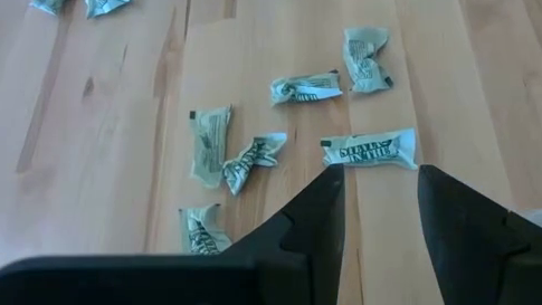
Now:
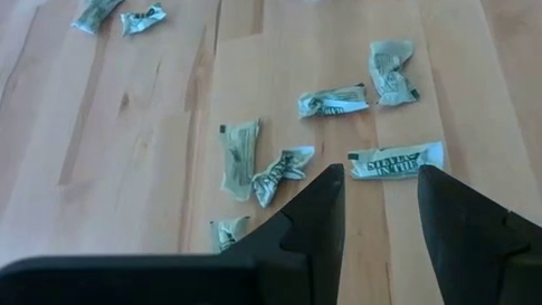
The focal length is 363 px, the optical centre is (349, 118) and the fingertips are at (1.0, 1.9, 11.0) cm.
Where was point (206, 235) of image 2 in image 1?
[175, 223]
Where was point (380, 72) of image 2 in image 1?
[354, 58]
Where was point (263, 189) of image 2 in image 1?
[234, 176]
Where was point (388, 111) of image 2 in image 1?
[361, 97]
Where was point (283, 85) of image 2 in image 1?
[255, 71]
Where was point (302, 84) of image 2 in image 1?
[275, 70]
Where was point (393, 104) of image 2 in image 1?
[367, 91]
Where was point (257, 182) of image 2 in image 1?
[228, 169]
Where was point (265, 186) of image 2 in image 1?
[236, 173]
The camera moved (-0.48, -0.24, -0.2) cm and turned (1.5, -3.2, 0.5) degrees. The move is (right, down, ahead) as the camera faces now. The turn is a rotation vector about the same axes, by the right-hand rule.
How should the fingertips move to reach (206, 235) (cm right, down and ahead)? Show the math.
Match in image 1: (175, 223)
Lens distortion: small
With the camera's turn undone = (175, 223) rotated by (-1.5, 3.2, -0.5) degrees = (199, 232)
Disparity in x = 199 - 206 = -7 px, too small to triangulate
Estimated depth ≈ 25.1 cm
Right of the camera ≈ -10.0 cm
Down from the camera ≈ 8.2 cm
Offset = (right, down, depth) - fingertips = (-10.0, 8.2, 25.1) - (1.0, 1.9, 11.0) = (-11.0, 6.3, 14.1) cm
Is that point where the fingertips would close? no
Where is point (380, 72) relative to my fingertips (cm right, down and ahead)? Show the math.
Match in image 1: (354, 58)
Lens distortion: small
With the camera's turn undone = (354, 58) rotated by (-1.5, 3.2, -0.5) degrees = (374, 67)
Disparity in x = 374 - 380 = -6 px, too small to triangulate
Estimated depth ≈ 26.6 cm
Right of the camera = (x - centre x) × depth / focal length = (380 - 349) × 26.6 / 363 = 2.3 cm
Down from the camera = (y - centre y) × depth / focal length = (72 - 118) × 26.6 / 363 = -3.4 cm
Offset = (right, down, depth) - fingertips = (2.3, -3.4, 26.6) - (1.0, 1.9, 11.0) = (1.3, -5.3, 15.6) cm
Is that point where the fingertips would close? no
